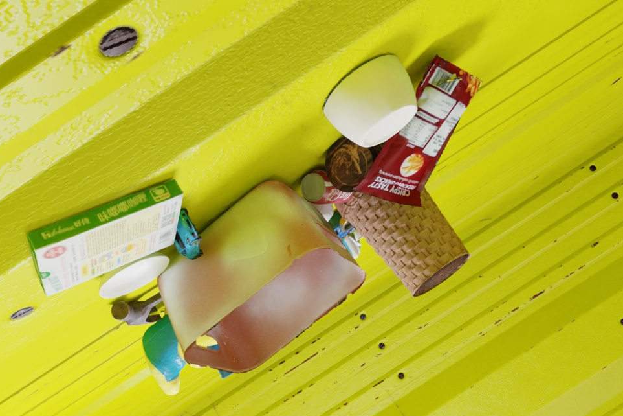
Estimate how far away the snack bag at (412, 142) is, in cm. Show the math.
Endpoints: (463, 70), (385, 200)
Real size ≈ 21.0 cm
Size in the image = √((463 − 385)² + (200 − 70)²) = 152 px
Focal length ≈ 590 px
Distance from the camera = focal length × real size / size in the image = 590 × 21.0 / 152 = 81.5 cm
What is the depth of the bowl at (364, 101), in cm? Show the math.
Endpoints: (332, 125), (408, 74)
Real size ≈ 11.4 cm
Size in the image = √((408 − 332)² + (125 − 74)²) = 92 px
Distance from the camera = focal length × real size / size in the image = 590 × 11.4 / 92 = 73.1 cm
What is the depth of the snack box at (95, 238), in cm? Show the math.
Endpoints: (35, 265), (180, 211)
Real size ≈ 18.0 cm
Size in the image = √((180 − 35)² + (265 − 211)²) = 155 px
Distance from the camera = focal length × real size / size in the image = 590 × 18.0 / 155 = 68.5 cm
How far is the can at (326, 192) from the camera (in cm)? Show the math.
Endpoints: (301, 193), (352, 193)
Real size ≈ 8.0 cm
Size in the image = 352 − 301 = 51 px
Distance from the camera = focal length × real size / size in the image = 590 × 8.0 / 51 = 92.5 cm
